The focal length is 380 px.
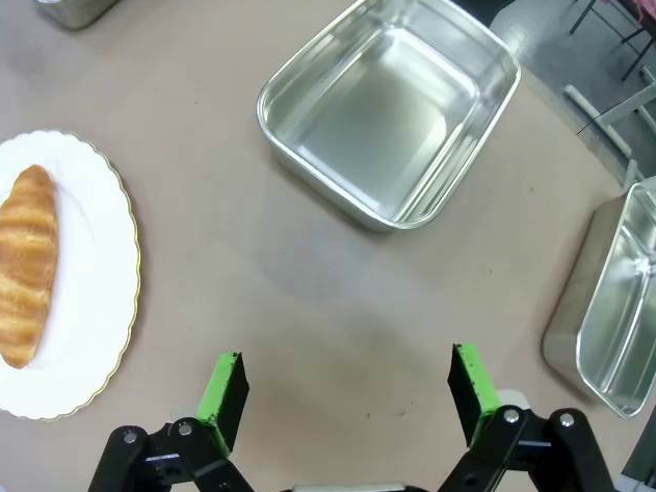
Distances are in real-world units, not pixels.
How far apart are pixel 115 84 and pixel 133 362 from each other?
0.220 meters

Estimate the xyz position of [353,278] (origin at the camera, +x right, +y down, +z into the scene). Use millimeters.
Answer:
(18, 22, 258)

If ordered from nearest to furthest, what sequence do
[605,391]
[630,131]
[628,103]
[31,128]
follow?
[31,128] < [605,391] < [628,103] < [630,131]

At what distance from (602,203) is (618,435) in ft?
0.793

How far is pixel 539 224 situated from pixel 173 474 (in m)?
0.310

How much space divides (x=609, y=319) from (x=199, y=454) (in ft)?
1.194

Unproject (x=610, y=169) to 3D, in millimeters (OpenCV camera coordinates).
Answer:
(1326, -369, 1382)

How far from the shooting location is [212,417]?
97 millimetres

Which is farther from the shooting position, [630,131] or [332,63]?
[630,131]

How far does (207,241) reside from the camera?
24.9 centimetres

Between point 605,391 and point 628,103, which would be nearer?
point 605,391

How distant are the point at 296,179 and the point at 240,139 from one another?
52 millimetres

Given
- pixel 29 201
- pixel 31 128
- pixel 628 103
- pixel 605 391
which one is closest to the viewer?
pixel 29 201

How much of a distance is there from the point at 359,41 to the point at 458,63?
0.087 metres

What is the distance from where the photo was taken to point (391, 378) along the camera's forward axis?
25.1 centimetres

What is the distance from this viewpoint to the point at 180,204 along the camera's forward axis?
0.250m

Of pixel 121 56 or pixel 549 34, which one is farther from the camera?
pixel 549 34

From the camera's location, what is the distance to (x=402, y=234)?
10.51 inches

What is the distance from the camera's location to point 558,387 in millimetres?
266

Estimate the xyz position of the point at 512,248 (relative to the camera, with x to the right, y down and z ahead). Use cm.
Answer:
(14.8, 0.1, 27.7)

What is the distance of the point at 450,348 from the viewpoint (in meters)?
0.259

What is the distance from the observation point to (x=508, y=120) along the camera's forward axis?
29.5cm

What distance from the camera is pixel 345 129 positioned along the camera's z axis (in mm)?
273
